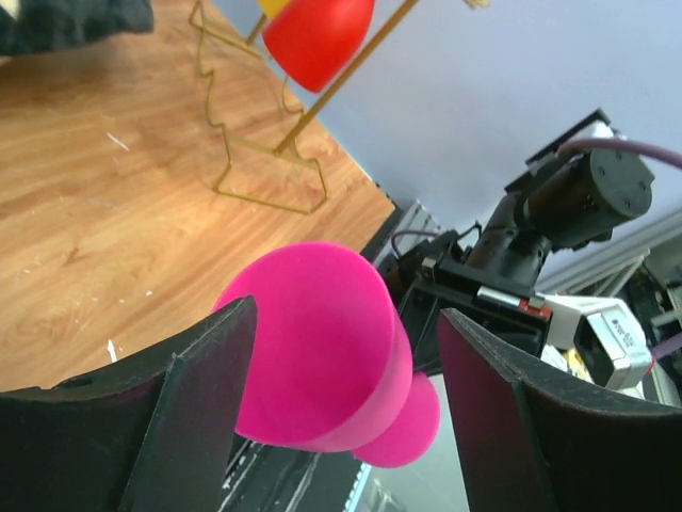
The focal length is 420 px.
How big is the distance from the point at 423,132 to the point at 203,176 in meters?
0.44

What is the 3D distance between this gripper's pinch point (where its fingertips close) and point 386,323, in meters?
0.02

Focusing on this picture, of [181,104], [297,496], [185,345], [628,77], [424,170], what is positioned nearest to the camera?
[185,345]

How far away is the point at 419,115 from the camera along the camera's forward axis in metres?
0.77

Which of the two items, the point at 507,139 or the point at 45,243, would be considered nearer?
the point at 45,243

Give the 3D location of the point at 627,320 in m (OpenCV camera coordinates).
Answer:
(0.180, 0.039, 0.265)

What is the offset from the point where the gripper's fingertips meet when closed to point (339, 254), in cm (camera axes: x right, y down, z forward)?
(-0.3, -2.1, 2.6)

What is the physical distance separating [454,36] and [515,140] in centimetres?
20.3

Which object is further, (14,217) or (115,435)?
(14,217)

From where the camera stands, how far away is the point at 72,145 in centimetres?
42.2

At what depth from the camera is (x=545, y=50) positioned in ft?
2.12

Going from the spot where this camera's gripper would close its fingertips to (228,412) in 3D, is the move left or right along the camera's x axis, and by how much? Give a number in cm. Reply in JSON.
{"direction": "left", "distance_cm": 3.3}

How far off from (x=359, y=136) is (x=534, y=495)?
81.8 cm

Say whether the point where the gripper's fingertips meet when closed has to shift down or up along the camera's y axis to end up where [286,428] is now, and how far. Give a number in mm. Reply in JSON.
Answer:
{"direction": "down", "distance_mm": 42}

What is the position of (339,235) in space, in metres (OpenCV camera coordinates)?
(-0.013, -0.037, 0.637)

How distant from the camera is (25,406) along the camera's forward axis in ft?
0.14

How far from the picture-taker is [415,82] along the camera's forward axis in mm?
747

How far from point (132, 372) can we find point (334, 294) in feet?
0.31

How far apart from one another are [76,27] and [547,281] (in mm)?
808

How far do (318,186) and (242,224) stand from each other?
183mm

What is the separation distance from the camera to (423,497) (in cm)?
48.5

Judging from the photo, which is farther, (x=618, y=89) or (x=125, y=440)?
(x=618, y=89)

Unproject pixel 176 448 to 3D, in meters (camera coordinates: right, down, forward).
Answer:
(-0.034, 0.037, 0.081)

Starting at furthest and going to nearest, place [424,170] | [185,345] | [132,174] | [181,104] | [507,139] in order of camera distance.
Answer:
[424,170]
[507,139]
[181,104]
[132,174]
[185,345]

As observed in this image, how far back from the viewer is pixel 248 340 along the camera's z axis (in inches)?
5.43

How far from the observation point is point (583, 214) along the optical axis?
28.2cm

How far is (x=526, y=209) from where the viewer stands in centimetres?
32.3
